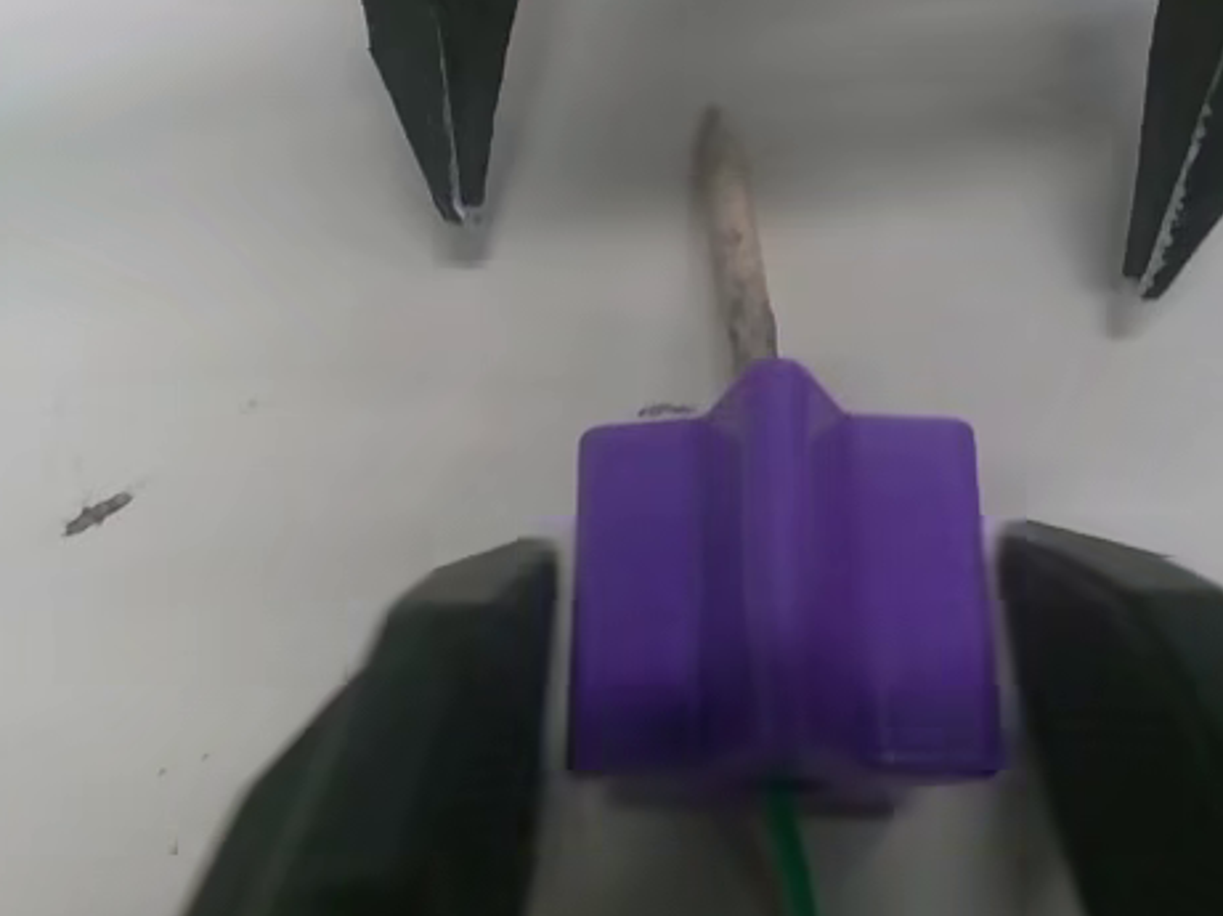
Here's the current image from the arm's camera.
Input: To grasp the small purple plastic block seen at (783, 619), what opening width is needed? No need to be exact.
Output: 3 cm
